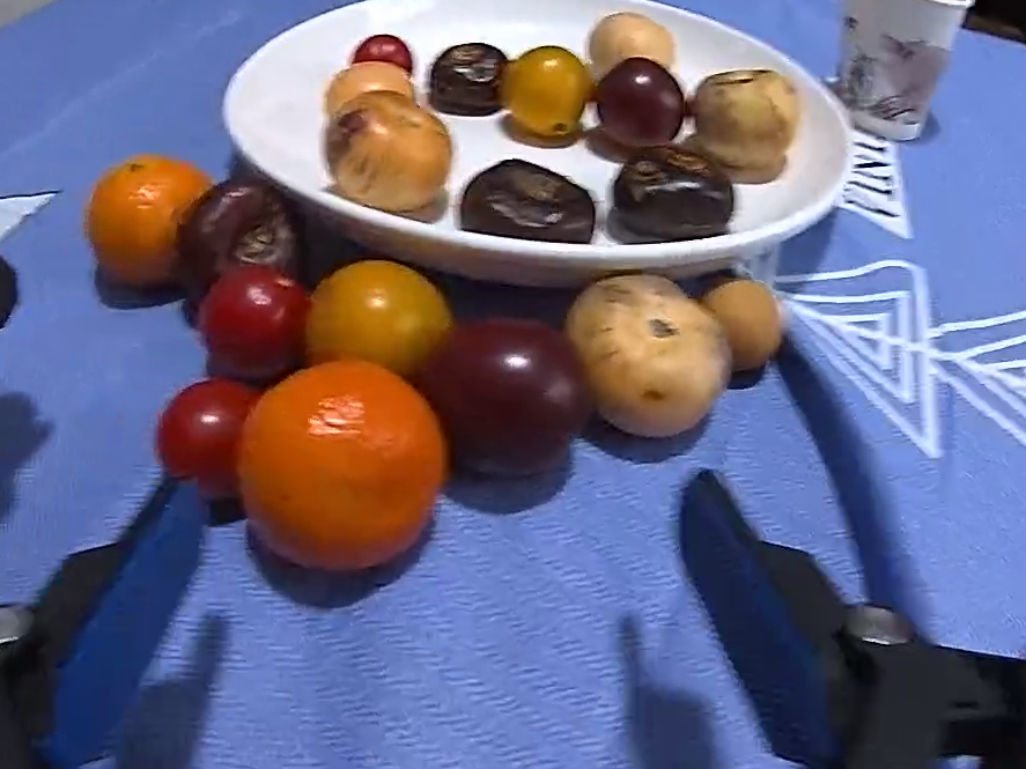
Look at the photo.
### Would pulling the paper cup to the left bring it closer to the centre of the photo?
Yes

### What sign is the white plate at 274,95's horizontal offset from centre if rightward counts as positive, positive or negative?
Negative

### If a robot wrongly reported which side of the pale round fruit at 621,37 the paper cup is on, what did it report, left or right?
Left

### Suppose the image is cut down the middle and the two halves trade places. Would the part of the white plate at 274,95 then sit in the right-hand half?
Yes

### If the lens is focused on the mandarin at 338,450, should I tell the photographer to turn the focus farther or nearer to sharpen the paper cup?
Farther

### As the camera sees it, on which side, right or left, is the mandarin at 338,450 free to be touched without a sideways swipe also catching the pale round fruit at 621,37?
Left

